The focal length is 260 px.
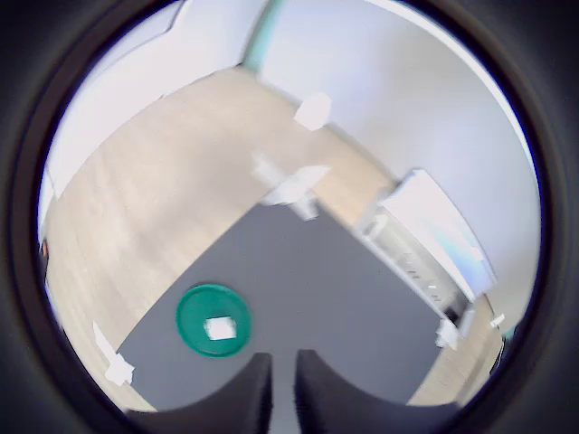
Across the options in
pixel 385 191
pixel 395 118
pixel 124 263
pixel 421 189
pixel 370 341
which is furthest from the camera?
pixel 385 191

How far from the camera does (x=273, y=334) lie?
0.259m

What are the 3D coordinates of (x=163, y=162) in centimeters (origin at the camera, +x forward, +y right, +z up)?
(31.7, -18.8, 9.0)

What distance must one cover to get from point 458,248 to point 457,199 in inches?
3.55

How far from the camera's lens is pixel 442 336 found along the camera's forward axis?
0.298 m

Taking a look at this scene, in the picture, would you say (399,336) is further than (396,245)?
No

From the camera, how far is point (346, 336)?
0.275 m

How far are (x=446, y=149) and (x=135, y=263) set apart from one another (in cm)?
43.8

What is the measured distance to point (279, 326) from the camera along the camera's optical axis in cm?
26.5

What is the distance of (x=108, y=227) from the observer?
0.834 ft

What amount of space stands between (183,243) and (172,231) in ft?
0.072

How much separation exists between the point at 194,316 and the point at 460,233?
0.402 m

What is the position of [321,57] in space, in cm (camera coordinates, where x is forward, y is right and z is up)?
(30.2, 4.6, 25.9)

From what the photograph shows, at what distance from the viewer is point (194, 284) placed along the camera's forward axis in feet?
0.860

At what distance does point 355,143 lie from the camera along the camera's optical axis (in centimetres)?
39.4

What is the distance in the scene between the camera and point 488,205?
258mm

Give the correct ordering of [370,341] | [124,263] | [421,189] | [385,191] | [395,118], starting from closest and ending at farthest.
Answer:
[124,263]
[370,341]
[395,118]
[421,189]
[385,191]

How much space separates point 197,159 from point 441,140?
34.8 centimetres

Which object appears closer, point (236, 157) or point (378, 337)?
point (378, 337)

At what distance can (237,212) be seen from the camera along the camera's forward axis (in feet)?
1.022

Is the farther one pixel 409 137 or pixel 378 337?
pixel 409 137

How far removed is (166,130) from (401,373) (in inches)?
20.81

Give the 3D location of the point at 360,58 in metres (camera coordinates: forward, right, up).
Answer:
(0.262, 0.097, 0.235)
